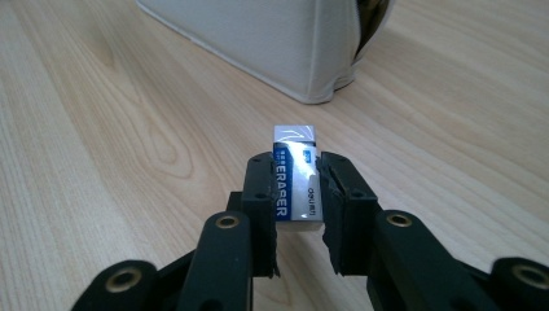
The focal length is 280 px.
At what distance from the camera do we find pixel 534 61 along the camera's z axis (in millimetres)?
184

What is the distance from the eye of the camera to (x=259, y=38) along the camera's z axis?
0.509ft

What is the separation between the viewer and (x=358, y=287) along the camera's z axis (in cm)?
11.2

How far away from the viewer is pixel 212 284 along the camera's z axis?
0.05 m

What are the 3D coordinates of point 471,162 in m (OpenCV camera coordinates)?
(0.101, 0.003, 0.142)

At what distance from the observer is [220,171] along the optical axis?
0.14 meters

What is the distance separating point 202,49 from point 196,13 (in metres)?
0.03

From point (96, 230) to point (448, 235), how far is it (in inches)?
6.21

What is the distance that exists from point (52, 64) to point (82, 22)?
56 millimetres

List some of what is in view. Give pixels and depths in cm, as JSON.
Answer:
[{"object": "eraser", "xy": [297, 185], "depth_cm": 9.1}]

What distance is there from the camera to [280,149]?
96 mm

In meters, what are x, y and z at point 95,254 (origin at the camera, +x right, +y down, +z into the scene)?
(-0.078, 0.043, 0.122)

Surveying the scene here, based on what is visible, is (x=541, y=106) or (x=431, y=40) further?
(x=431, y=40)

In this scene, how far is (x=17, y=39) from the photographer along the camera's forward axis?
222mm

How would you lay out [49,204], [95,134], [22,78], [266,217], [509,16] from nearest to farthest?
[266,217] → [49,204] → [95,134] → [22,78] → [509,16]

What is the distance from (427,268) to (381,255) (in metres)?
0.01

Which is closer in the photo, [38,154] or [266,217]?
[266,217]

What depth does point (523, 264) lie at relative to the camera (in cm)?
5.5
